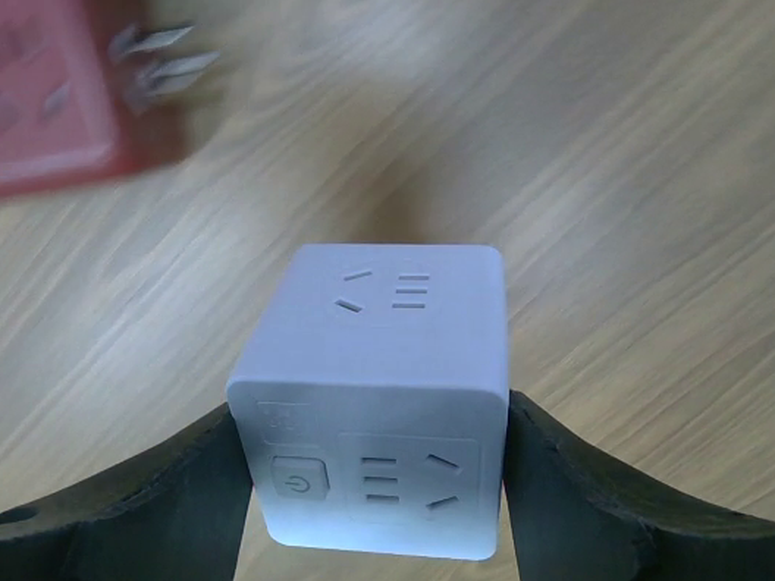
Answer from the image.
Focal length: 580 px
Operator: With pixel rows counted downward from the top edge, which has the larger row number, the red plug adapter at (31,87) or the white cube-shaped socket block at (382,404)?
Robot: The white cube-shaped socket block
Operator: If this image had been mistakenly mirrored left-to-right, on which side of the red plug adapter at (31,87) would the white cube-shaped socket block at (382,404) appear, right or left?
Robot: Left
Operator: Which is nearer to bumping into the top border of the picture: the white cube-shaped socket block at (382,404) or the red plug adapter at (31,87)?
Robot: The red plug adapter
Operator: If someone who confuses left with right were asked to point at the object on the left here, which would they point at, the white cube-shaped socket block at (382,404) or the red plug adapter at (31,87)?
Robot: The white cube-shaped socket block
